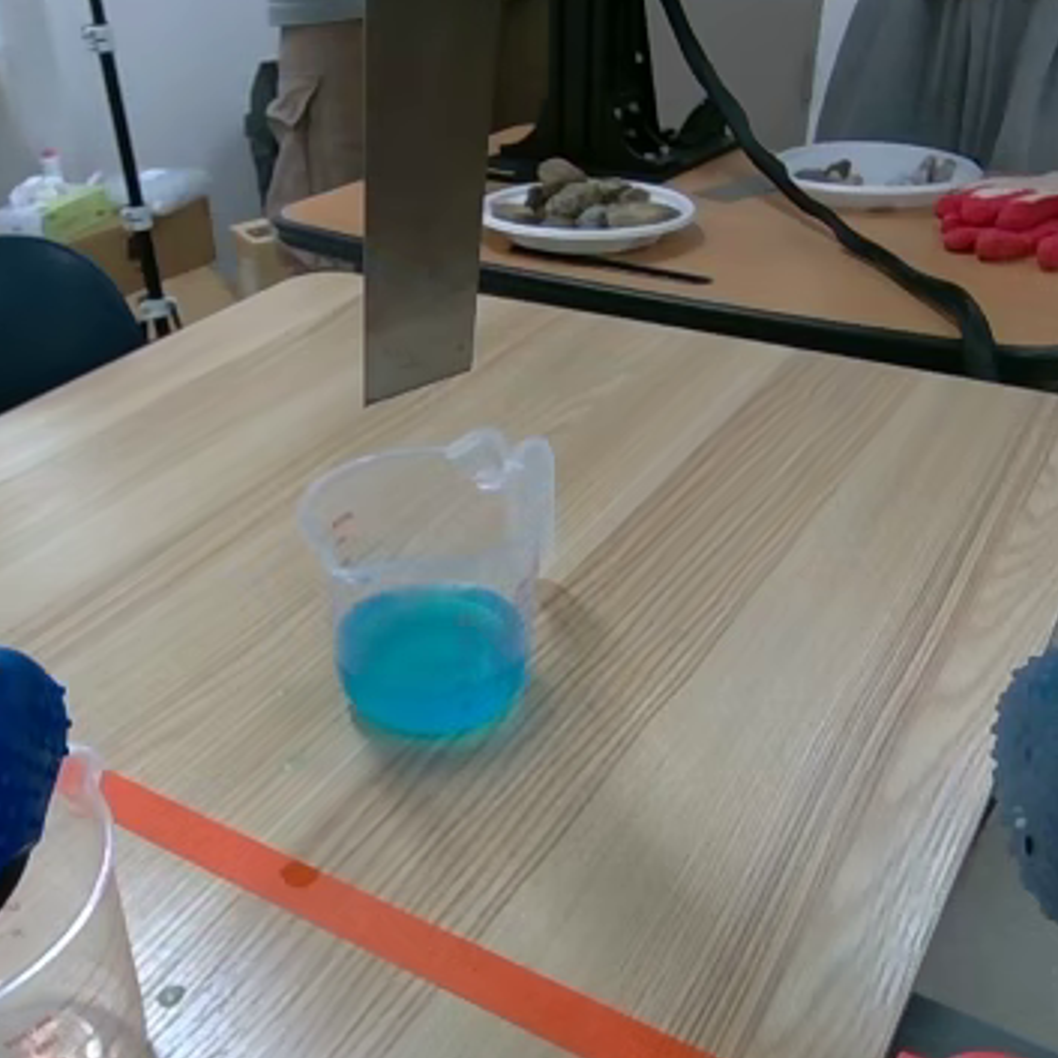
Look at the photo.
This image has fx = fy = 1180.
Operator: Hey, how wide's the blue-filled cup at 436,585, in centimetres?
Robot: 7.7 cm
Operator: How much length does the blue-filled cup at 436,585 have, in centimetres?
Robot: 11.6 cm
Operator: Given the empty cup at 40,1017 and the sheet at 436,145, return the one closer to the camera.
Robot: The empty cup
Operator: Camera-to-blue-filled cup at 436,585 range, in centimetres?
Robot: 41.7 cm
